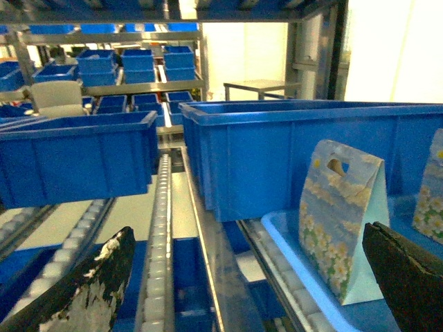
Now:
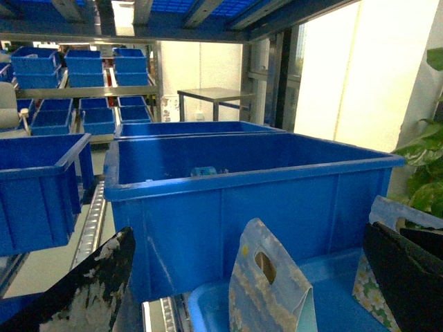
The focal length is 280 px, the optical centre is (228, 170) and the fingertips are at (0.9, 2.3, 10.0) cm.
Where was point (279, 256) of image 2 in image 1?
[351, 154]
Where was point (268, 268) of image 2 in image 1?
[340, 168]
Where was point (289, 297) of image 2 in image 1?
[362, 175]
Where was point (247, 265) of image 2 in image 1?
[319, 173]
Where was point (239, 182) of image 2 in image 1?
[307, 116]
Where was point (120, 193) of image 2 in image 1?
[210, 119]
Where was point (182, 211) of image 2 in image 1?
[258, 140]
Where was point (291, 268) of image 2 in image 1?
[362, 156]
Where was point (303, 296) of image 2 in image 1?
[375, 168]
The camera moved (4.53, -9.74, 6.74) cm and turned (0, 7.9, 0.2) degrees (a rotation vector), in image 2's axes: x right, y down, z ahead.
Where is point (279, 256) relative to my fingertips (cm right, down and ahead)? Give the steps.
In image 1: (351, 154)
Lens distortion: small
Corrected for the turn = (351, 154) rotated by (0, -7.9, -0.2) degrees = (307, 154)
Parallax in y = 154 - 256 = -102 px
Pixels from centre = 154 - 170 = -16 px
Depth = (focal length · move down - pixels from centre · move ahead) / parallax = (280 · (-9.74) - (-16) · 6.74) / (-102) = (-2727.2 - (-107.84)) / (-102) = -2619.36 / (-102) = 25.7 cm
Right of the camera = (x - centre x) · depth / focal length = (279 - 228) · 25.7 / 280 = 4.7 cm
Down from the camera = (y - centre y) · depth / focal length = (256 - 170) · 25.7 / 280 = 7.9 cm
Offset = (right, down, depth) - fingertips = (4.7, 7.9, 25.7) - (0.9, 2.3, 10.0) = (3.8, 5.6, 15.7) cm
Between the fingers? no
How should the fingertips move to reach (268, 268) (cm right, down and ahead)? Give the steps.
In image 1: (340, 168)
Lens distortion: small
Corrected for the turn = (340, 168) rotated by (0, -7.9, -0.2) degrees = (297, 168)
Parallax in y = 168 - 268 = -100 px
Pixels from centre = 168 - 170 = -2 px
Depth = (focal length · move down - pixels from centre · move ahead) / parallax = (280 · (-9.74) - (-2) · 6.74) / (-100) = (-2727.2 - (-13.48)) / (-100) = -2713.72 / (-100) = 27.1 cm
Right of the camera ≈ 3.9 cm
Down from the camera ≈ 9.7 cm
Offset = (right, down, depth) - fingertips = (3.9, 9.7, 27.1) - (0.9, 2.3, 10.0) = (3.0, 7.4, 17.1) cm
Between the fingers? no
